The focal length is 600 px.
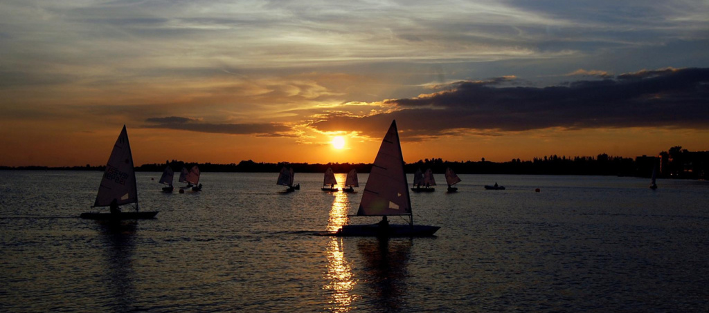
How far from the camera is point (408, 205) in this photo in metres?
52.8

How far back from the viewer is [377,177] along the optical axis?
52875mm

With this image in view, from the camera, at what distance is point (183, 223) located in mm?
68500

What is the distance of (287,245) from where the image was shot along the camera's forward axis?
5069 centimetres

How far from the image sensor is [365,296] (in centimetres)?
3183

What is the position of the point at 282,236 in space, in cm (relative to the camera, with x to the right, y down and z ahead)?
(-685, 760, 5716)

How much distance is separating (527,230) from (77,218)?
52.5 metres

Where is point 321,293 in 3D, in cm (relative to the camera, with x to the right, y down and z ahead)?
(-176, 734, 3234)

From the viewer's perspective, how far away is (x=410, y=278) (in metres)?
37.2

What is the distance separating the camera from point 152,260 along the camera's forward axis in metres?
42.1

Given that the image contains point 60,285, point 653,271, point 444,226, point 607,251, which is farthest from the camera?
point 444,226

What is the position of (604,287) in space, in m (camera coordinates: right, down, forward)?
(14.49, 7.60, 35.06)

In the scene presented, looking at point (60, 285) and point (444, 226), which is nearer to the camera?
point (60, 285)

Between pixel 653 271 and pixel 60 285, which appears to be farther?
pixel 653 271

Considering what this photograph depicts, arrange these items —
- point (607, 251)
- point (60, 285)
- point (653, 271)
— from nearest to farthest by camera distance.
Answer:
point (60, 285) < point (653, 271) < point (607, 251)

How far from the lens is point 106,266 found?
39.7 metres

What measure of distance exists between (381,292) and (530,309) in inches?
313

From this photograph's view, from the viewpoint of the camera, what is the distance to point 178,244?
1996 inches

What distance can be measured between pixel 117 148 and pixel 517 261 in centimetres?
4354

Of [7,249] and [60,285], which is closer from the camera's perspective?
[60,285]

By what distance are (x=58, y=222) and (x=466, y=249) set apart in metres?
45.6

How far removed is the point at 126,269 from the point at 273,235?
67.0ft

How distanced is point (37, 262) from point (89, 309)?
15.1 meters
